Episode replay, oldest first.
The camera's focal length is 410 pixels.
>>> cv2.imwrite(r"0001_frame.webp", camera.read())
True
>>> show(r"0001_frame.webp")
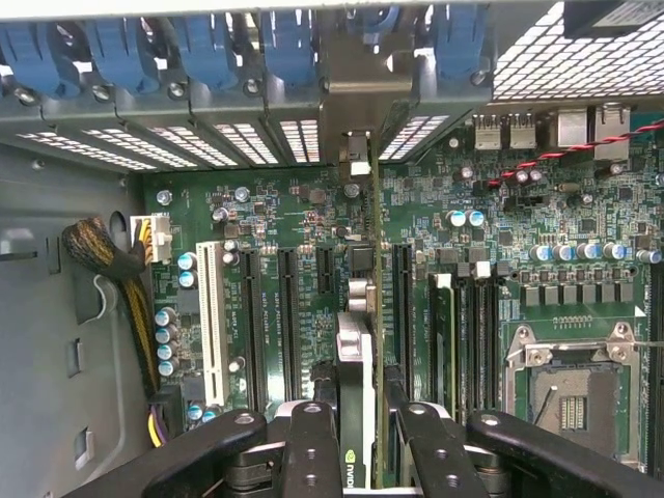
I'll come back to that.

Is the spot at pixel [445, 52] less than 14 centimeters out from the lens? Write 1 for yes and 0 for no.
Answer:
1
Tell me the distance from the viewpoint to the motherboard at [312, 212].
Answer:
21.9 centimeters
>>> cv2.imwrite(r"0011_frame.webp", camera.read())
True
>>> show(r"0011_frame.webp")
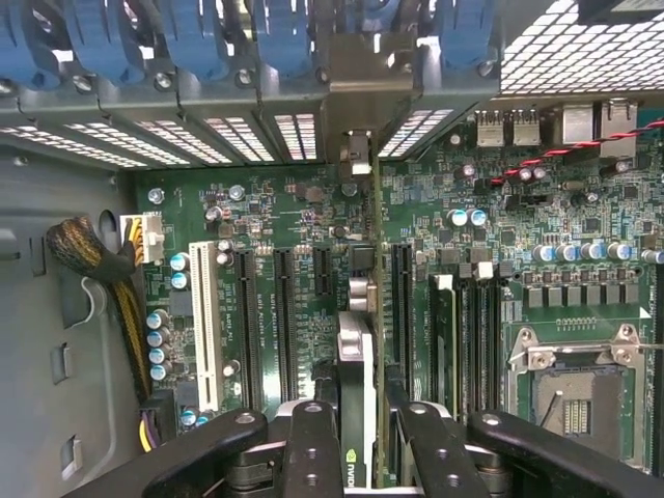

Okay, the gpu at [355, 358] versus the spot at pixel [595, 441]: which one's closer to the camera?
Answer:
the gpu at [355, 358]
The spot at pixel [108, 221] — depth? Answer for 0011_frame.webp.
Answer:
19.7 centimeters
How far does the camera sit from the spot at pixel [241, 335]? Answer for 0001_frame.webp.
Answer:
22.2 centimeters
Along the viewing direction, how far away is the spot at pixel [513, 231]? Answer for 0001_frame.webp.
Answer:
22.1 centimeters
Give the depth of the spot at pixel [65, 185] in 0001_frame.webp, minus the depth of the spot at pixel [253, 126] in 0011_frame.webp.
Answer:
3.3 centimeters
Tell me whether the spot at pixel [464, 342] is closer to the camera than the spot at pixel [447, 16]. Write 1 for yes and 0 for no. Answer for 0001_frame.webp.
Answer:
0
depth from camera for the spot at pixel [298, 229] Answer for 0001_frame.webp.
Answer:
22.0 centimeters
